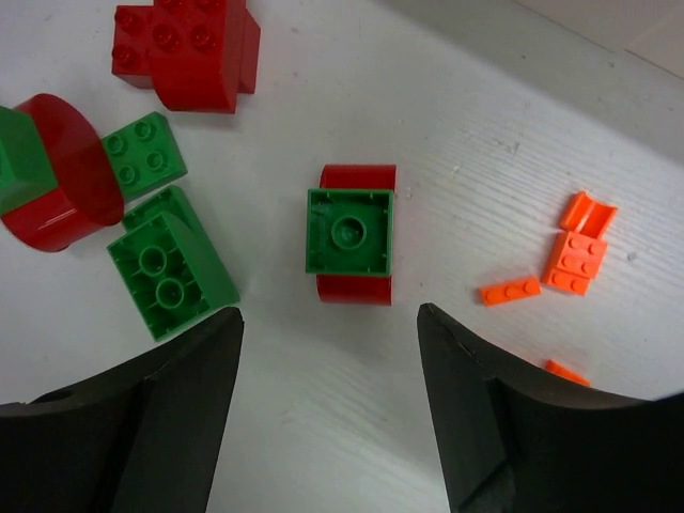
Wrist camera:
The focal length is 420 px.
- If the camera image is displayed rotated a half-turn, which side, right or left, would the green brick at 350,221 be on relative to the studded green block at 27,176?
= left
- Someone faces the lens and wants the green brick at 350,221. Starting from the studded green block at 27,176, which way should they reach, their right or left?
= left
